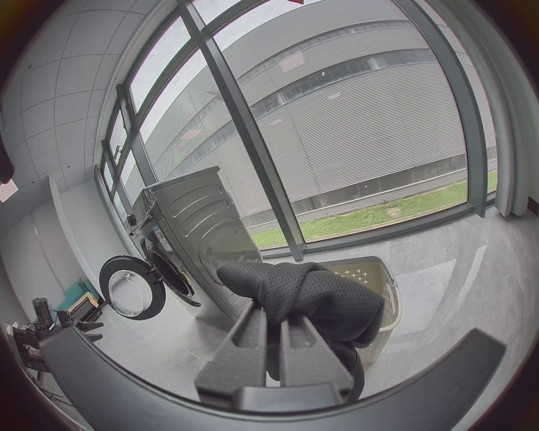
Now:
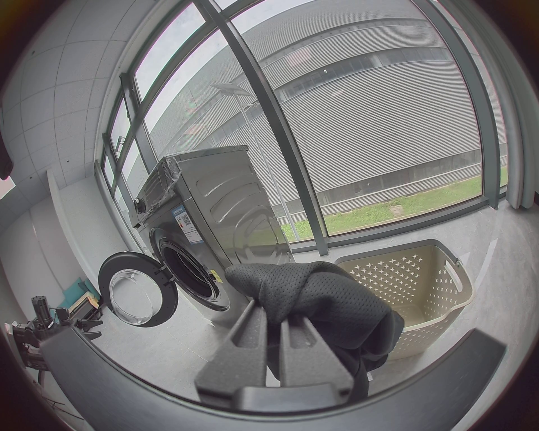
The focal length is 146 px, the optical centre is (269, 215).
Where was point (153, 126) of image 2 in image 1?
[149, 136]
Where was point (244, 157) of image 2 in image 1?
[216, 178]
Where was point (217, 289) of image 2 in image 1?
[191, 287]
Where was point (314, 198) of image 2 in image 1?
[289, 207]
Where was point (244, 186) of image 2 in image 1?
[212, 204]
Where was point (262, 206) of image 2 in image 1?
[230, 219]
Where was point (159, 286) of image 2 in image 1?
[149, 285]
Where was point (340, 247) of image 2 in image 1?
[315, 254]
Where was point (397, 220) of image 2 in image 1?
[371, 228]
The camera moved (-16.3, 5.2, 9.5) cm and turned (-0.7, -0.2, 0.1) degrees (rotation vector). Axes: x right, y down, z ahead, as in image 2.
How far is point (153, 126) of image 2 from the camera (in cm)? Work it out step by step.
Same point in image 1: (149, 136)
Lens distortion: too large to triangulate
Depth by eye ≈ 124.7 cm
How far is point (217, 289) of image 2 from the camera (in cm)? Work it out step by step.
Same point in image 1: (191, 287)
Lens distortion: too large to triangulate
Depth by eye ≈ 48.0 cm
